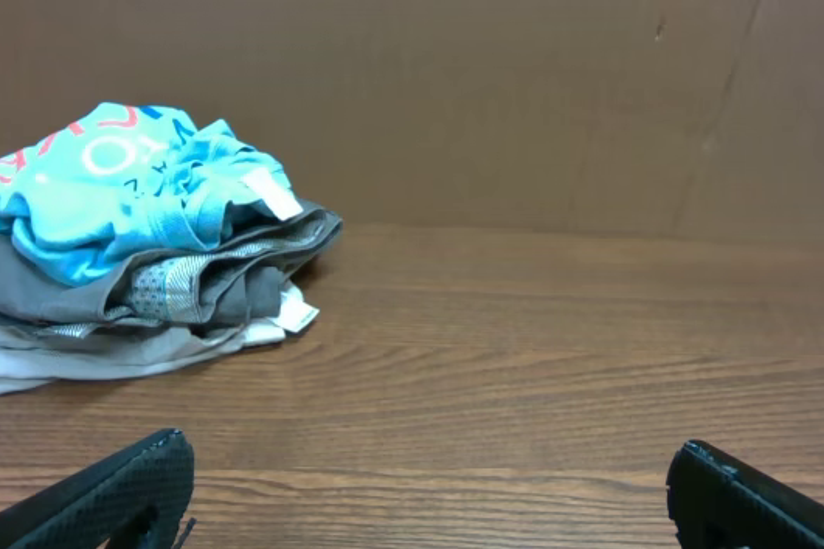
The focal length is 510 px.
Estimate how far the white garment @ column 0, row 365 sits to the left or right of the gripper tips. Measure in millimeters. Answer in JSON. Count right as positive.
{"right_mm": -277}
Estimate how far the blue fabric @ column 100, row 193 sits to the left or right of the gripper tips. Measure in millimeters. Answer in JSON. Count right as positive.
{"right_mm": -226}
Along the line the hand is pointing, how far ahead of the fingertips does the blue fabric lie (millimeters)? Answer in JSON.
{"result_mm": 258}
How much farther forward along the gripper's axis is the white garment than the fingertips (millimeters)? Answer in JSON.
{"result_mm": 190}
